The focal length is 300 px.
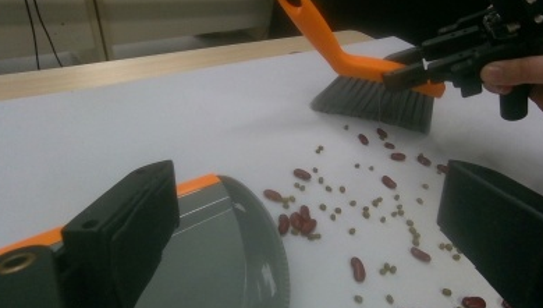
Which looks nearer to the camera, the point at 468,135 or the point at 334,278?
the point at 334,278

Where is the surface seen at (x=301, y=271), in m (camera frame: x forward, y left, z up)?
(0.201, -0.020, -0.078)

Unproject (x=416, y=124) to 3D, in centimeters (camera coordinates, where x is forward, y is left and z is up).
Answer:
(36.5, -17.8, 3.6)

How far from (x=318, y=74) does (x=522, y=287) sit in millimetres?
399

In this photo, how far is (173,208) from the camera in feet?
0.288

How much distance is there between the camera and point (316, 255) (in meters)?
0.210

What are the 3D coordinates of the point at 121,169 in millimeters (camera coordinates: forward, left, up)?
(246, 121, -12)

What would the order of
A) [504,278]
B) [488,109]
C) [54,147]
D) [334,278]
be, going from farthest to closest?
1. [488,109]
2. [54,147]
3. [334,278]
4. [504,278]

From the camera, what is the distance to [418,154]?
1.054 ft

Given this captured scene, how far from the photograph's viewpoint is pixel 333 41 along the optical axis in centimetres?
29.6

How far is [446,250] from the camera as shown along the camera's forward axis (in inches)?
9.04

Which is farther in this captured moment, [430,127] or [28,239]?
[430,127]

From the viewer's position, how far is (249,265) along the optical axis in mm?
195

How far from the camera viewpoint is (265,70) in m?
0.419

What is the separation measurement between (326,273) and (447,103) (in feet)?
1.147

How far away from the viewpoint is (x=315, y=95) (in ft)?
1.274

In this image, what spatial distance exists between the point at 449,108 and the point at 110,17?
1335 millimetres

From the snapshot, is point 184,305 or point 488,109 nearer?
point 184,305

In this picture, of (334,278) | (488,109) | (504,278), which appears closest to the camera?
(504,278)

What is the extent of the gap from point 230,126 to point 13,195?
0.588 feet

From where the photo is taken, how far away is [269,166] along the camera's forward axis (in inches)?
10.78

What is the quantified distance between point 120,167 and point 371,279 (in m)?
0.208

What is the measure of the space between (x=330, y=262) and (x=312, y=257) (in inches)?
0.51
